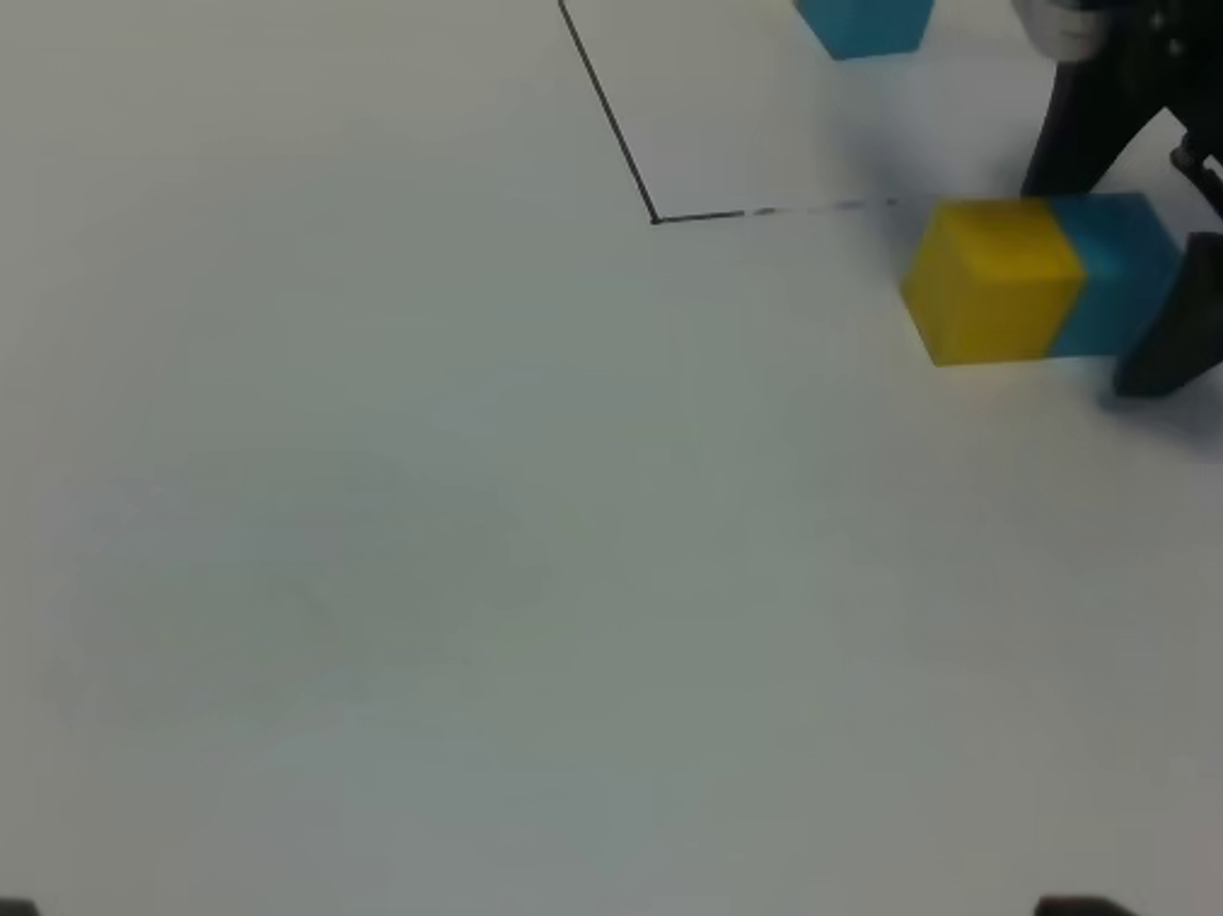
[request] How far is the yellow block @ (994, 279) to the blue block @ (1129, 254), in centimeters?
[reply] That's roughly 5.0cm.
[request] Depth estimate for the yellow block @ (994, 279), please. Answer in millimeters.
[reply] Roughly 479mm from the viewpoint.
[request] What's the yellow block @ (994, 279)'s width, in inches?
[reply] Approximately 2.4in.
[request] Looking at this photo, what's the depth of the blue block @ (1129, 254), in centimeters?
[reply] Maybe 49.1cm.
